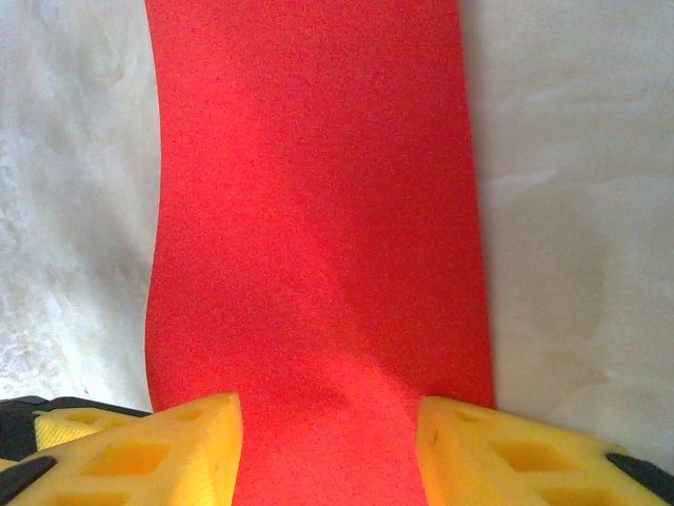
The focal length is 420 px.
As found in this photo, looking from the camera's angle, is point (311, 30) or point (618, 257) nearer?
point (618, 257)

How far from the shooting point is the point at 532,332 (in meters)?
0.074

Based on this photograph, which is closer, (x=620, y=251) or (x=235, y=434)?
(x=620, y=251)

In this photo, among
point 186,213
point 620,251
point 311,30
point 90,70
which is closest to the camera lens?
point 620,251

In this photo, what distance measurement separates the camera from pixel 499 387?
0.080 m

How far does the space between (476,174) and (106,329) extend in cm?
19.1

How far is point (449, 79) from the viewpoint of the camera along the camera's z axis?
2.87 inches

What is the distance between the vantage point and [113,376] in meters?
0.206

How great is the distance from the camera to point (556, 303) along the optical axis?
7.1 cm

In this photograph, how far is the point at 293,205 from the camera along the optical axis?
0.330 feet

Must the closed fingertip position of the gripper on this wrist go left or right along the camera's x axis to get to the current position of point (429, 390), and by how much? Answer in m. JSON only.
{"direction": "right", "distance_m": 0.019}

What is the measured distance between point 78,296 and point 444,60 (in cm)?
21.6

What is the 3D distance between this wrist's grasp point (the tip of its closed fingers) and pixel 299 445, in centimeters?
3.2

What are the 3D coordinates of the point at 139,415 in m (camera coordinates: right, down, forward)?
(-0.072, 0.058, 0.150)

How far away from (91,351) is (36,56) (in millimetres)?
144

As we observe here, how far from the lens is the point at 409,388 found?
9.2cm

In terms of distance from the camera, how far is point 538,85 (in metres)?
0.065

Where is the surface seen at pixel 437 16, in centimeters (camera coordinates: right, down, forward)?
(1.8, -4.2, 7.2)

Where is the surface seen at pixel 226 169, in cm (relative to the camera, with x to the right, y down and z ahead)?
(-3.0, -2.4, 11.2)

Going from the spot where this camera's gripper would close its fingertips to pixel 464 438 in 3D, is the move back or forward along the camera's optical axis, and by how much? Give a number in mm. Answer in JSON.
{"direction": "back", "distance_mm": 22}

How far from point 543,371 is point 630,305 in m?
0.019

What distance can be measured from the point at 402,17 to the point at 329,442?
100 mm

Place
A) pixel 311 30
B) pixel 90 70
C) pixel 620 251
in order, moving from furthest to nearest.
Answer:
pixel 90 70 → pixel 311 30 → pixel 620 251

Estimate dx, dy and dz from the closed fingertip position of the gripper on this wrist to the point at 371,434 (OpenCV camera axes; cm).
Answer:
(0.8, 0.8, 0.8)

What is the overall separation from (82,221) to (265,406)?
0.133 meters

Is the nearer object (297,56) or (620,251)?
(620,251)

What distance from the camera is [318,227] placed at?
97 millimetres
